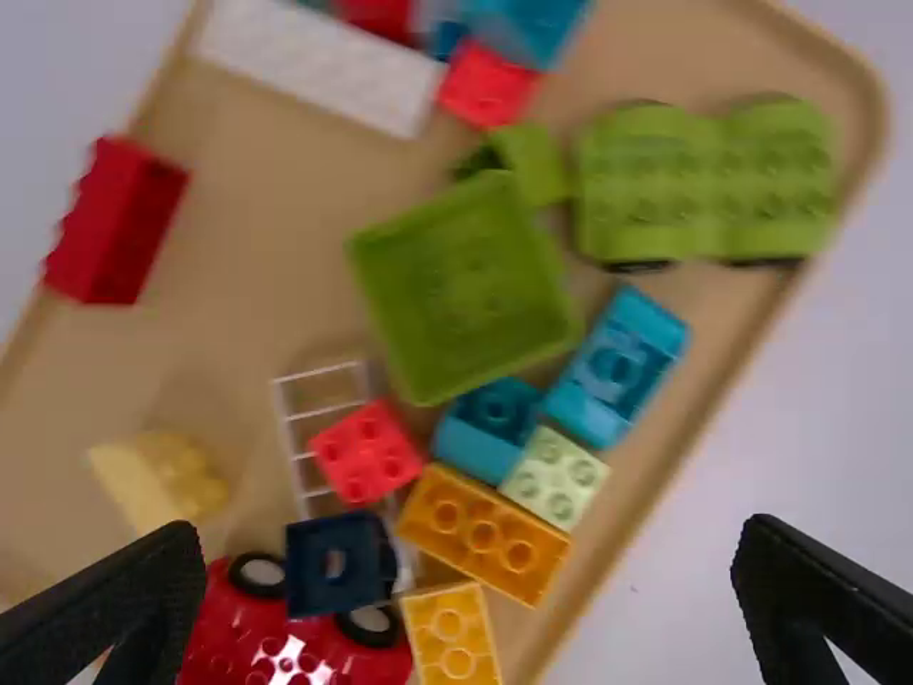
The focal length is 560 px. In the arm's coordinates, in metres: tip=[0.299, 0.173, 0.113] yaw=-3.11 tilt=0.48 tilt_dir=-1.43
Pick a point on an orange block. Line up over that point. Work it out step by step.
Orange block: at (484, 534)
Spot straight below the gripper: (489, 443)
Gap right in the image: about -0.002 m
Gap up in the image: about -0.037 m
Image right, in the arm's axes = (cos(yaw), sin(yaw)) = (cos(-3.11), sin(-3.11)) = (-1.000, -0.032)
Image up, in the arm's axes = (-sin(yaw), cos(yaw)) = (0.032, -1.000)
Move = gap right * image right + gap up * image up = -0.002 * (-1.000, -0.032) + (-0.037) * (0.032, -1.000) = (0.001, 0.037) m
New position = tip + move = (0.299, 0.173) + (0.001, 0.037) = (0.300, 0.210) m
Length of the move = sqrt(0.001^2 + 0.037^2) = 0.037 m
Lined up before moving (within 0.02 m)? 0.037 >= 0.02, so no
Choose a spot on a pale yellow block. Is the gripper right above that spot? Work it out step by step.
Pale yellow block: at (153, 481)
Spot straight below the gripper: (489, 443)
Gap right in the image: about -0.131 m
Gap up in the image: about -0.014 m
Image right, in the arm's axes = (cos(yaw), sin(yaw)) = (cos(-3.11), sin(-3.11)) = (-1.000, -0.032)
Image up, in the arm's axes = (-sin(yaw), cos(yaw)) = (0.032, -1.000)
Move = gap right * image right + gap up * image up = -0.131 * (-1.000, -0.032) + (-0.014) * (0.032, -1.000) = (0.131, 0.018) m
New position = tip + move = (0.299, 0.173) + (0.131, 0.018) = (0.430, 0.191) m
Length of the move = sqrt(0.131^2 + 0.018^2) = 0.132 m
Lined up (within 0.02 m)? 0.132 >= 0.02, so no
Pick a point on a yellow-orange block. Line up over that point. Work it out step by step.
Yellow-orange block: at (451, 637)
Spot straight below the gripper: (489, 443)
Gap right in the image: about -0.016 m
Gap up in the image: about -0.080 m
Image right, in the arm's axes = (cos(yaw), sin(yaw)) = (cos(-3.11), sin(-3.11)) = (-1.000, -0.032)
Image up, in the arm's axes = (-sin(yaw), cos(yaw)) = (0.032, -1.000)
Move = gap right * image right + gap up * image up = -0.016 * (-1.000, -0.032) + (-0.080) * (0.032, -1.000) = (0.013, 0.081) m
New position = tip + move = (0.299, 0.173) + (0.013, 0.081) = (0.312, 0.254) m
Length of the move = sqrt(0.013^2 + 0.081^2) = 0.082 m
Lined up before moving (within 0.02 m)? 0.082 >= 0.02, so no
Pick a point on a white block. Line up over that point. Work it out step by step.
White block: at (320, 66)
Spot straight below the gripper: (489, 443)
Gap right in the image: about -0.065 m
Gap up in the image: about 0.150 m
Image right, in the arm's axes = (cos(yaw), sin(yaw)) = (cos(-3.11), sin(-3.11)) = (-1.000, -0.032)
Image up, in the arm's axes = (-sin(yaw), cos(yaw)) = (0.032, -1.000)
Move = gap right * image right + gap up * image up = -0.065 * (-1.000, -0.032) + 0.150 * (0.032, -1.000) = (0.070, -0.148) m
New position = tip + move = (0.299, 0.173) + (0.070, -0.148) = (0.369, 0.025) m
Length of the move = sqrt(0.070^2 + (-0.148)^2) = 0.164 m
Lined up before moving (within 0.02 m)? 0.164 >= 0.02, so no
